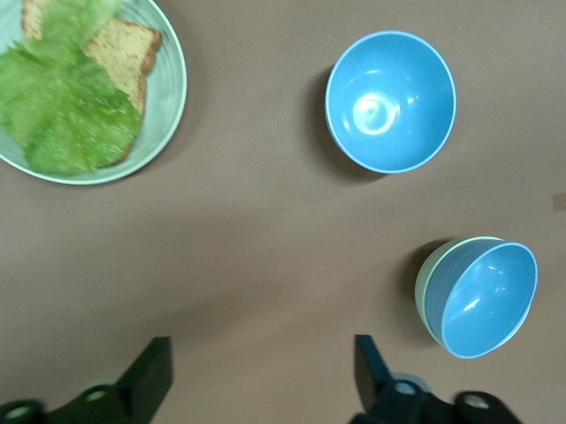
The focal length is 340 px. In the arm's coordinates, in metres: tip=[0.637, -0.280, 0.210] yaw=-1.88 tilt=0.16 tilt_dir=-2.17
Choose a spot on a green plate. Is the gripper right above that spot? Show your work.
Green plate: pixel (168, 83)
Spot straight below the gripper: (246, 246)
Offset right in the picture: about -0.071 m
Offset up in the picture: about 0.169 m
Picture right, in the arm's axes = (cos(yaw), sin(yaw)) = (cos(-1.88), sin(-1.88)) = (-0.304, -0.953)
Picture up, in the arm's axes = (-sin(yaw), cos(yaw)) = (0.953, -0.304)
Move = offset right * picture right + offset up * picture up = -0.071 * (-0.304, -0.953) + 0.169 * (0.953, -0.304) = (0.183, 0.016) m
Goal = tip + move = (0.637, -0.280) + (0.183, 0.016) = (0.820, -0.264) m
Distance to move = sqrt(0.183^2 + 0.016^2) = 0.184 m
Lined up (within 0.02 m)? 0.184 >= 0.02, so no
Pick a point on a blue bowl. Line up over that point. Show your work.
Blue bowl: pixel (390, 102)
Spot straight below the gripper: (246, 246)
Offset right in the picture: about 0.161 m
Offset up in the picture: about 0.155 m
Picture right, in the arm's axes = (cos(yaw), sin(yaw)) = (cos(-1.88), sin(-1.88)) = (-0.304, -0.953)
Picture up, in the arm's axes = (-sin(yaw), cos(yaw)) = (0.953, -0.304)
Move = offset right * picture right + offset up * picture up = 0.161 * (-0.304, -0.953) + 0.155 * (0.953, -0.304) = (0.099, -0.201) m
Goal = tip + move = (0.637, -0.280) + (0.099, -0.201) = (0.736, -0.481) m
Distance to move = sqrt(0.099^2 + (-0.201)^2) = 0.224 m
Lined up to begin with (within 0.02 m)? 0.224 >= 0.02, so no
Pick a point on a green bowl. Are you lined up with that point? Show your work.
Green bowl: pixel (435, 258)
Spot straight below the gripper: (246, 246)
Offset right in the picture: about 0.199 m
Offset up in the picture: about -0.013 m
Picture right, in the arm's axes = (cos(yaw), sin(yaw)) = (cos(-1.88), sin(-1.88)) = (-0.304, -0.953)
Picture up, in the arm's axes = (-sin(yaw), cos(yaw)) = (0.953, -0.304)
Move = offset right * picture right + offset up * picture up = 0.199 * (-0.304, -0.953) + (-0.013) * (0.953, -0.304) = (-0.073, -0.186) m
Goal = tip + move = (0.637, -0.280) + (-0.073, -0.186) = (0.564, -0.466) m
Distance to move = sqrt((-0.073)^2 + (-0.186)^2) = 0.200 m
Lined up (within 0.02 m)? 0.200 >= 0.02, so no
